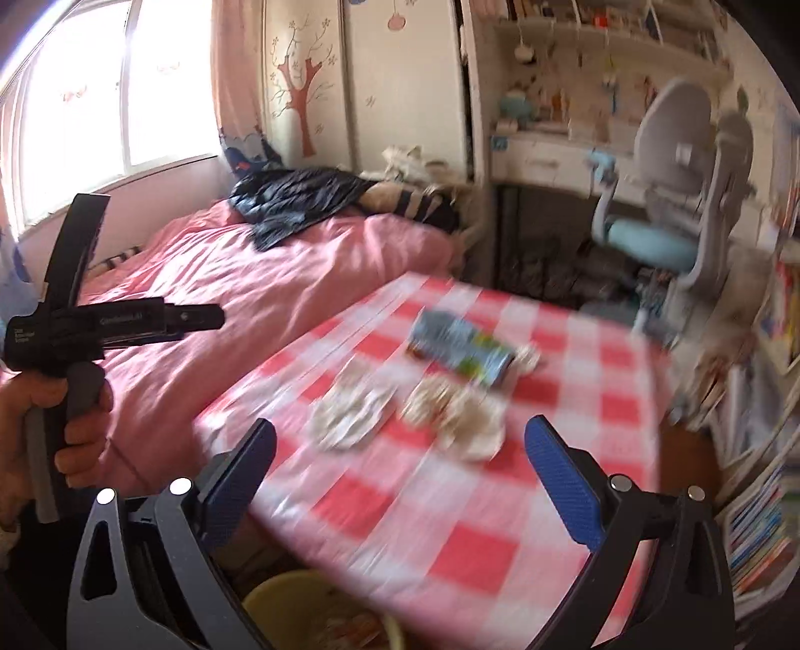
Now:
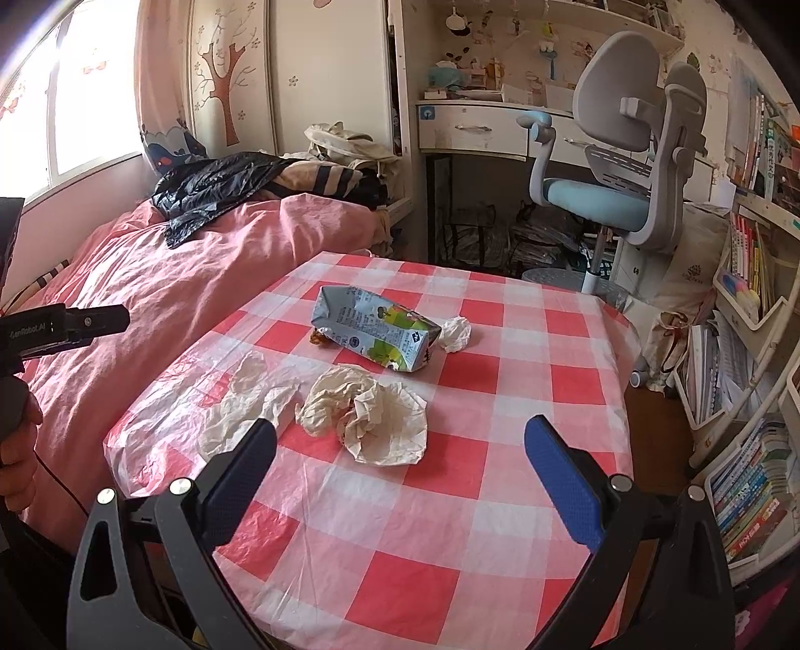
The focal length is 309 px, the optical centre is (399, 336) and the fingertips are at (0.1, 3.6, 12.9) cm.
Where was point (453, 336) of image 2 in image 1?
[525, 360]
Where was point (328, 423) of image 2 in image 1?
[426, 421]
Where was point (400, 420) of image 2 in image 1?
[481, 424]
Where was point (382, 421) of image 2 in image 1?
[467, 423]
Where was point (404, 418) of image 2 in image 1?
[484, 422]
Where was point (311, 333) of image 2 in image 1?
[406, 345]
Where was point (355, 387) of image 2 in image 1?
[449, 394]
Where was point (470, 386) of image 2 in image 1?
[536, 402]
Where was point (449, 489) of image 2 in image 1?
[516, 481]
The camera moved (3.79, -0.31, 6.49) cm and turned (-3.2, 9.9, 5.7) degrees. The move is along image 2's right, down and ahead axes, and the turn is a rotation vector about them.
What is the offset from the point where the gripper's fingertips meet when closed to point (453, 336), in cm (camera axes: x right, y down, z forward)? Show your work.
Match in image 1: (525, 360)
Lens distortion: too large to triangulate
Depth ≈ 33.8 cm
Right of the camera = (x - centre x) · depth / focal length = (453 - 399) · 33.8 / 309 = 5.9 cm
Down from the camera = (y - centre y) · depth / focal length = (336 - 336) · 33.8 / 309 = 0.0 cm
From the fingertips = (right, down, depth) - fingertips = (5.9, 0.0, 33.8) - (0.1, 3.6, 12.9) = (5.8, -3.6, 20.9) cm
Would closing now pinch that exact spot? no
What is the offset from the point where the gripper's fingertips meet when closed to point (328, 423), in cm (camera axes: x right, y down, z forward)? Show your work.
Match in image 1: (426, 421)
Lens distortion: too large to triangulate
Depth ≈ 22.3 cm
Right of the camera ≈ -5.4 cm
Down from the camera ≈ 6.6 cm
From the fingertips = (right, down, depth) - fingertips = (-5.4, 6.6, 22.3) - (0.1, 3.6, 12.9) = (-5.5, 3.0, 9.4) cm
Would closing now pinch that exact spot? no
